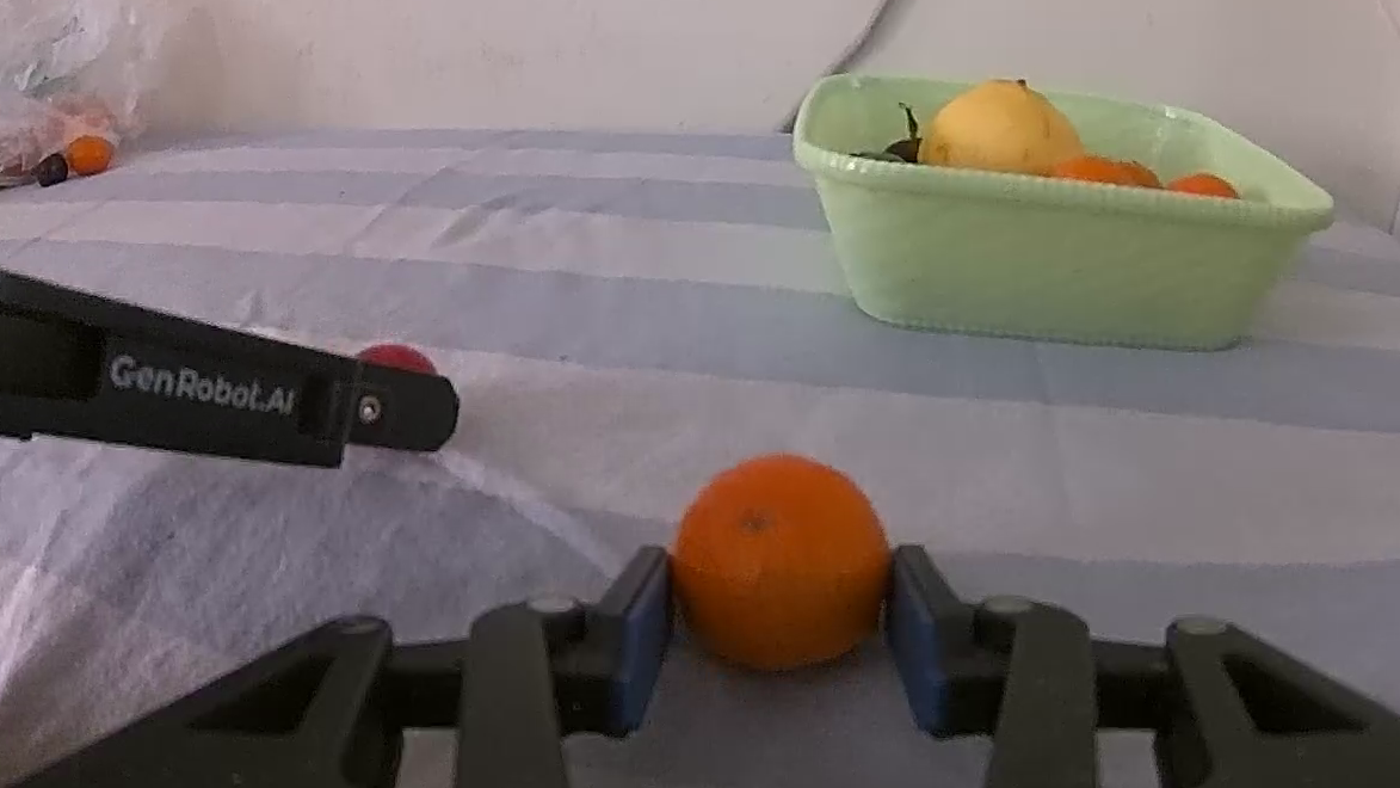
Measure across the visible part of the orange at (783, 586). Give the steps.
True size ~ 3.4 cm
Endpoints: (769, 453), (793, 669)
Apparent size = sqrt((793 - 769)**2 + (669 - 453)**2) = 217 px
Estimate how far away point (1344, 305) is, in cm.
29.8
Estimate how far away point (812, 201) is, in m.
0.378
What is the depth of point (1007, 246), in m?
0.240
